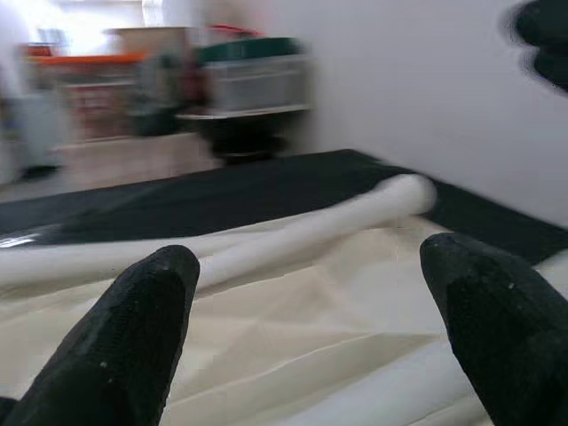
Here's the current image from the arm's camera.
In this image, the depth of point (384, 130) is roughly 31.9 in.
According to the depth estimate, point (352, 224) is 17.2 in from the camera.
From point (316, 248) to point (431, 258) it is 12.5 in.
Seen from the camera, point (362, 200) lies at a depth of 17.5 in.
